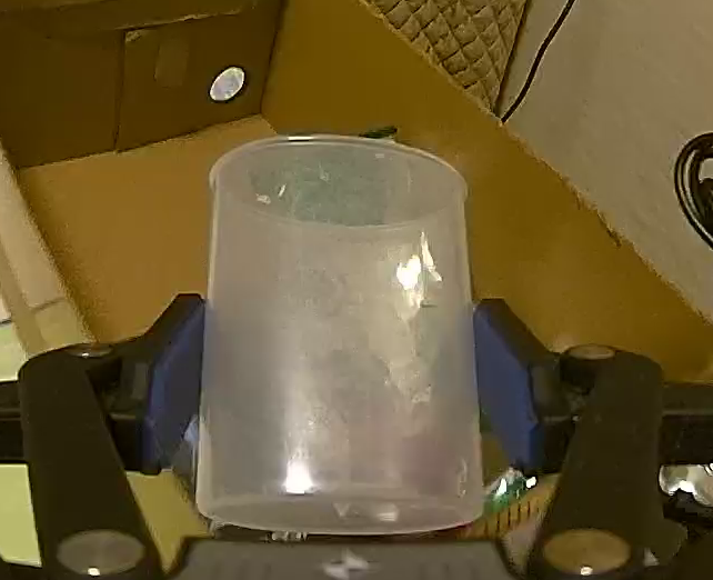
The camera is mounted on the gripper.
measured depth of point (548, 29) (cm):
97.0
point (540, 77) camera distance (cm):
100.8
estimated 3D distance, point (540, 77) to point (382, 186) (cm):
91.8
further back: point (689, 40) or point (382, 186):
point (689, 40)
